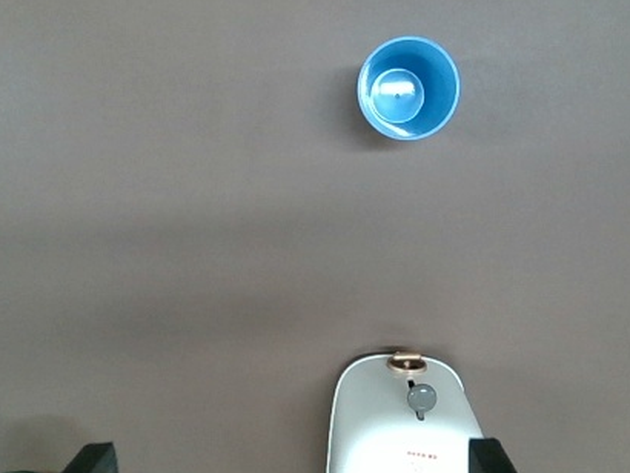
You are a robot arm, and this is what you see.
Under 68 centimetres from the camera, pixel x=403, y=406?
Yes.

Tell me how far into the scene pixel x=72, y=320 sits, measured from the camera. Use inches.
Depth: 25.4 inches.

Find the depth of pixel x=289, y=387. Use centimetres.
Pixel x=289, y=387 sits about 64.6 centimetres away.

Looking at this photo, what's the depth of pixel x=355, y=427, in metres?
Approximately 0.517 metres.

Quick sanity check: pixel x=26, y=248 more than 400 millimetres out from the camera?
Yes.

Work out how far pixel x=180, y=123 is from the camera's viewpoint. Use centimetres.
I'd estimate 59.9 centimetres.

